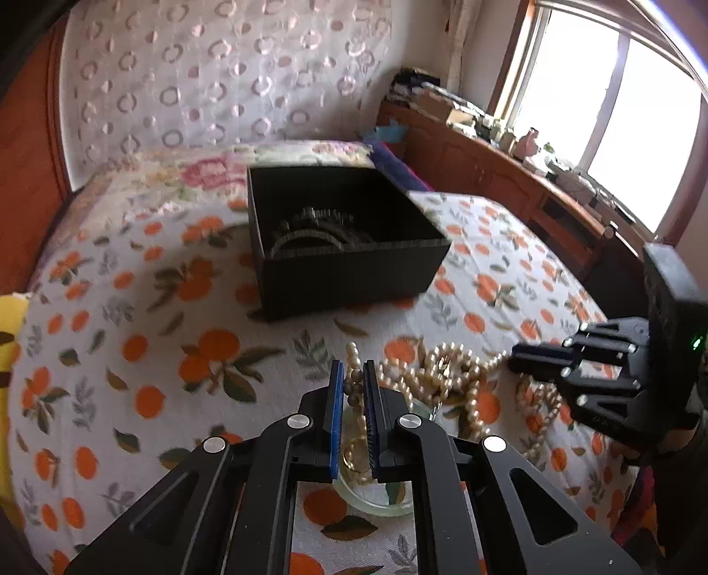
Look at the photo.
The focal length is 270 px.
Question: Roughly how far is point <411, 322> from point <517, 352> in the actual scene in cm? Leave out the unit.
Answer: 9.1

Question: Roughly how far is point <284, 82> from point <238, 82> in the actual scene in cm? Leave out the unit.
Answer: 33.2

Question: Roughly how far is point <468, 468> from point <472, 174> in the actual scene in cm? Leave out the unit.
Answer: 163.2

Question: Find the depth of point <284, 82>. I need it in cm. Leave out the unit.
Answer: 140.5

